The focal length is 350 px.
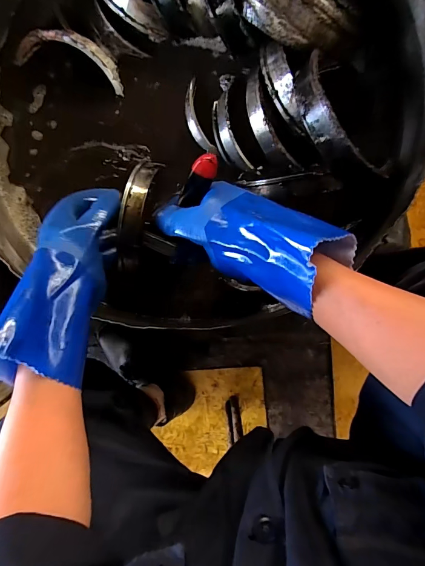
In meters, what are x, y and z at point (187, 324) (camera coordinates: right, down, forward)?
(-0.036, 0.061, 0.517)

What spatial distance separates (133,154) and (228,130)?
14.0 centimetres

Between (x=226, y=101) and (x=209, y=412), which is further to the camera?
(x=209, y=412)

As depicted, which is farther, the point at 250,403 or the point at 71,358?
the point at 250,403

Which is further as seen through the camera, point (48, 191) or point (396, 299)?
point (48, 191)

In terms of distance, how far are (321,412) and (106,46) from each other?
2.692 ft

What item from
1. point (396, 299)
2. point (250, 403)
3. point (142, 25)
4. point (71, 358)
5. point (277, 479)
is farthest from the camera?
point (250, 403)

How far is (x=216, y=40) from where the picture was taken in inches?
18.66

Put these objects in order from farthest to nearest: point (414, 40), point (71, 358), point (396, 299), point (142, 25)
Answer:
point (142, 25), point (414, 40), point (71, 358), point (396, 299)

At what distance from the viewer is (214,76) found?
1.571 feet

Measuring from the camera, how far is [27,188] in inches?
20.55

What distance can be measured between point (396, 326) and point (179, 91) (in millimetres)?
412

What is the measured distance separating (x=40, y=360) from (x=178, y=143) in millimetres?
336

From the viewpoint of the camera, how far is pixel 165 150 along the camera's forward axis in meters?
0.50

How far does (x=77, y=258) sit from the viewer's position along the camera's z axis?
363 mm

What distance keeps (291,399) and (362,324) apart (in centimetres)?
60.3

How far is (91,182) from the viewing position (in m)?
0.52

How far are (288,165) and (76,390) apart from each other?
37.2 cm

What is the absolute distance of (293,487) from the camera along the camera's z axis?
299mm

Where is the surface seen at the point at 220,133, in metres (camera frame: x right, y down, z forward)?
(0.011, -0.203, 0.479)

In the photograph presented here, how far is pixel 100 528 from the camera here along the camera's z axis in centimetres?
34.2

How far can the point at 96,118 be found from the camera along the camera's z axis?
50.2 cm

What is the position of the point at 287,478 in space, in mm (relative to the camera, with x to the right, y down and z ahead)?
(66, 171, 310)
